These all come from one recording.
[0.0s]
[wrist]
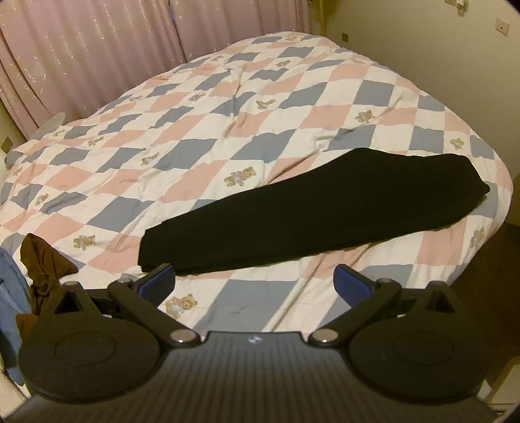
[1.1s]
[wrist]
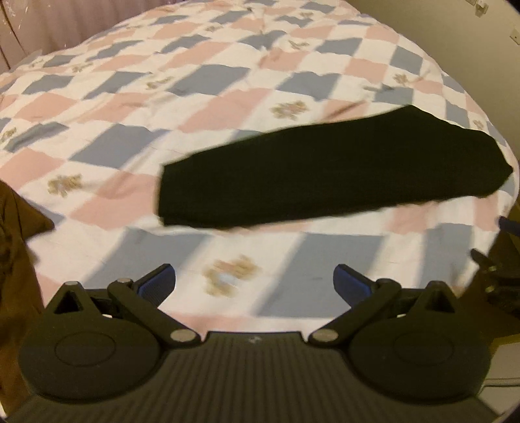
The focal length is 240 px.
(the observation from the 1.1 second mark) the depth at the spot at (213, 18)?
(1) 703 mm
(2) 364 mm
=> 1
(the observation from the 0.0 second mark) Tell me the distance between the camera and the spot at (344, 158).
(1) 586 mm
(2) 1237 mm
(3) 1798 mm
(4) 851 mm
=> 1
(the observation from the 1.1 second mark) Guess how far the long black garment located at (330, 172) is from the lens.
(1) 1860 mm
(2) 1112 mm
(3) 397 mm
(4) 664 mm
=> 3
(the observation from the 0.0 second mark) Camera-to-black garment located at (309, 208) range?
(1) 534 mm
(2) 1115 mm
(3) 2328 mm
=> 1
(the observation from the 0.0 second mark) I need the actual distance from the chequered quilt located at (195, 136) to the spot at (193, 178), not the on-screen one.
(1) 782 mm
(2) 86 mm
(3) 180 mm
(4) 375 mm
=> 3
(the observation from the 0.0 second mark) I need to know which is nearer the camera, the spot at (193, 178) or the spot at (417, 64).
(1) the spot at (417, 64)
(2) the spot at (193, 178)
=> 2
